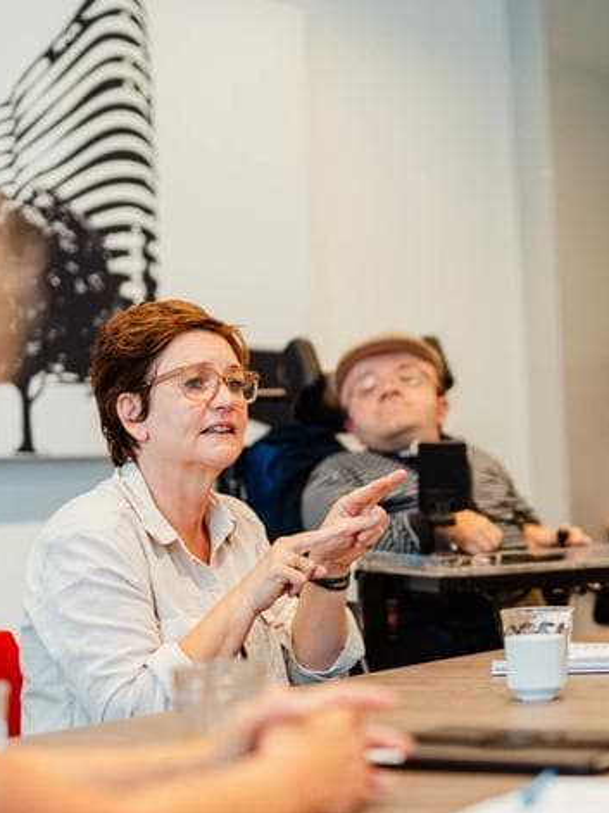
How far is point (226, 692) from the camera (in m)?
1.677
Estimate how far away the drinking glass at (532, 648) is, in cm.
208.6
